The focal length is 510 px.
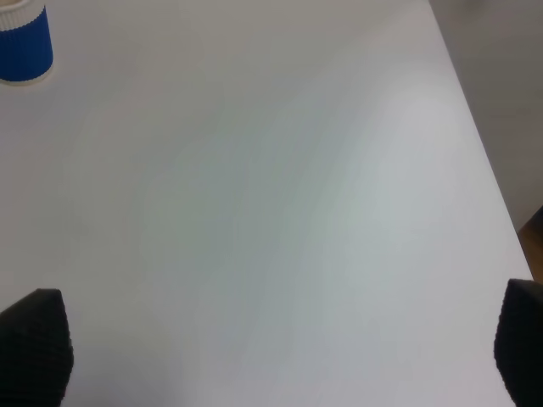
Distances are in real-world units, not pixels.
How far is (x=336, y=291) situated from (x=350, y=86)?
0.747 ft

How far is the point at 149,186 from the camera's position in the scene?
381 millimetres

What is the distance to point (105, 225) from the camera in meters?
0.355

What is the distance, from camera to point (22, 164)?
373 mm

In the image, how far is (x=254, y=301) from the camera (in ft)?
1.125

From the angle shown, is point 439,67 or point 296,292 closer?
point 296,292

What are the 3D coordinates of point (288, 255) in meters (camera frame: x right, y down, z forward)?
(0.013, 0.035, 0.370)

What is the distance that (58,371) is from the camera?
4.41 inches

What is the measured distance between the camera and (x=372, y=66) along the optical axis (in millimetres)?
524

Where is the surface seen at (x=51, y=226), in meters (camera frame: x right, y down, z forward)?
(-0.147, 0.013, 0.346)

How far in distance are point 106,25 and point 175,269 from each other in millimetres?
271

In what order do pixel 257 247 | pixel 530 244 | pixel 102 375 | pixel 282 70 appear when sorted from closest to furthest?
pixel 102 375
pixel 257 247
pixel 282 70
pixel 530 244

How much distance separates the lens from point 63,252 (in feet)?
1.105

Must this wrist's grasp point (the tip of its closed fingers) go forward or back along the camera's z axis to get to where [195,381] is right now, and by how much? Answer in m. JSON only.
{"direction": "forward", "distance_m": 0.186}

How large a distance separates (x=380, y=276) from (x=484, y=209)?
0.410 feet

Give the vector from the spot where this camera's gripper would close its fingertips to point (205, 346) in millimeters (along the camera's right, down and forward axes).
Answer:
(-44, 56, 199)

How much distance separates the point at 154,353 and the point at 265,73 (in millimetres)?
286

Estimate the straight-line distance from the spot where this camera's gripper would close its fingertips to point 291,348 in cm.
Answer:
21.7

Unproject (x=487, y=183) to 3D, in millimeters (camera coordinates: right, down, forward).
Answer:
(190, -20, 449)

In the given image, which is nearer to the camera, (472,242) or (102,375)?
(102,375)

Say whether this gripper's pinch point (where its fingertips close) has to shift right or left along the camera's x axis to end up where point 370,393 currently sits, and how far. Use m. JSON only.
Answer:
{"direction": "right", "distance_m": 0.058}

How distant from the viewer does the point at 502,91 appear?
2.706ft

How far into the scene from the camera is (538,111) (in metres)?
0.850

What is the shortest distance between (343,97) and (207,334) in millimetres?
270

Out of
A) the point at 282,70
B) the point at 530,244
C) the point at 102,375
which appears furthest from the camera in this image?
the point at 530,244

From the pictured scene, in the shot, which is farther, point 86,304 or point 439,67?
point 439,67

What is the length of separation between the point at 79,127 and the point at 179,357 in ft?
0.662
